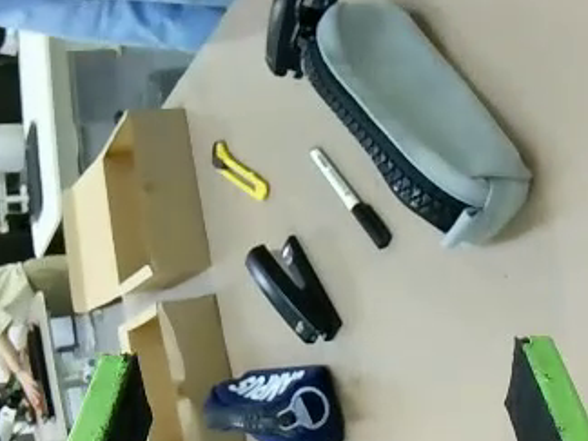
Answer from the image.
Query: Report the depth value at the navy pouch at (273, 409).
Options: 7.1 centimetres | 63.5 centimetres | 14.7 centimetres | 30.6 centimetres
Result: 63.5 centimetres
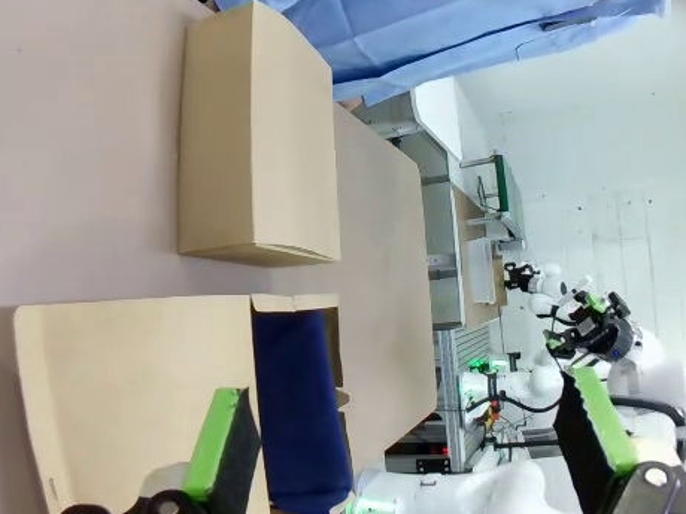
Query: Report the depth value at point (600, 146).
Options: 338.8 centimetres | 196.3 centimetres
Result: 338.8 centimetres
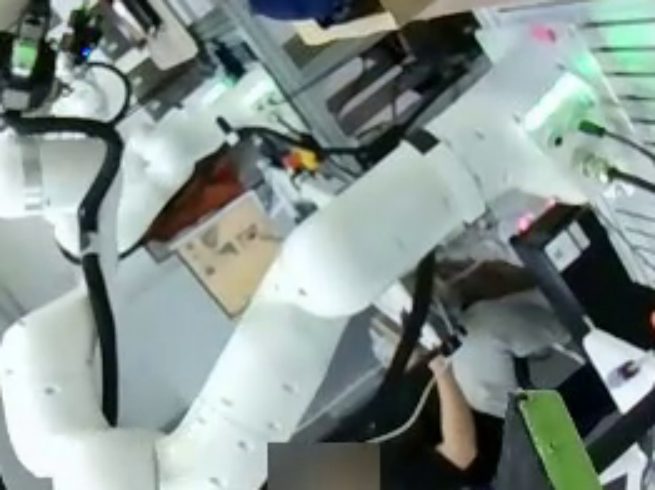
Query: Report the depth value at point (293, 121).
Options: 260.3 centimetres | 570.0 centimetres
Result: 260.3 centimetres
